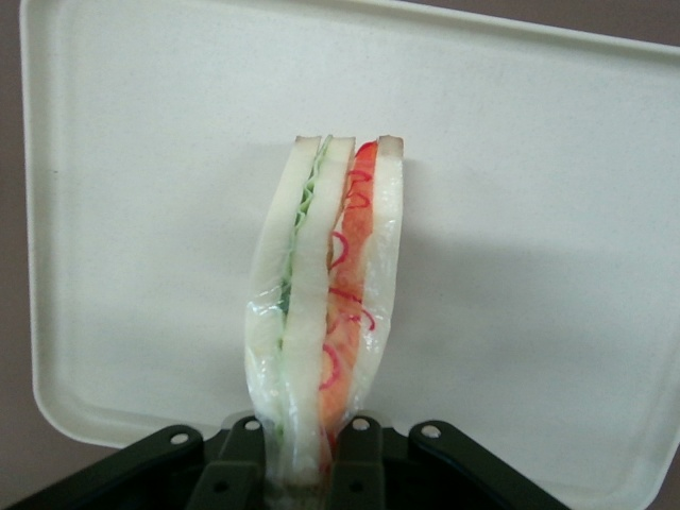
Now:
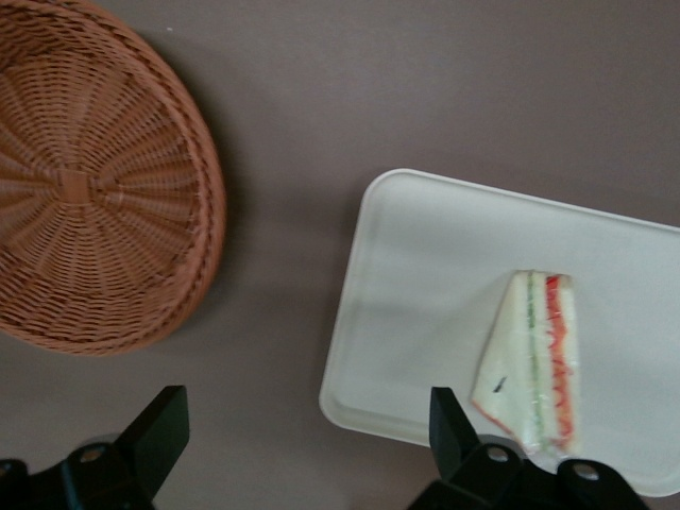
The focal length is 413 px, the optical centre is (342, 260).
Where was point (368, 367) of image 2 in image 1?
[109, 337]
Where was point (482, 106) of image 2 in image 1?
out of view
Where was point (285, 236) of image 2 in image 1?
out of view
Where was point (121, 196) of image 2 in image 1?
out of view
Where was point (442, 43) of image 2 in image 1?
out of view
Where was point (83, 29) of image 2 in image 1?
out of view
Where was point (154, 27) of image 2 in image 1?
out of view
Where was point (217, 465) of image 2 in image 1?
out of view
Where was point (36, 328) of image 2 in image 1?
out of view
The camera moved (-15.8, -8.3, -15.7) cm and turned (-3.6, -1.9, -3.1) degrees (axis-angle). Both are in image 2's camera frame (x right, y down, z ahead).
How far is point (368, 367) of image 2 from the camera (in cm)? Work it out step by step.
In image 1: (109, 337)
Lens distortion: small
With the camera's turn undone = (109, 337) rotated by (3.6, 1.9, 3.1) degrees = (126, 297)
Parallax in x = 126 - 368 = -242 px
Pixels from centre = 126 - 342 = -216 px
Depth = (focal length × move right - pixels from centre × move ahead) / parallax = (413 × (-15.8) - (-216) × (-15.7)) / (-242) = (-6525.4 - 3391.2) / (-242) = -9916.6 / (-242) = 41.0 cm
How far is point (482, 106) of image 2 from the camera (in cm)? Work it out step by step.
In image 1: out of view, so can't triangulate
Depth ≈ 32.9 cm
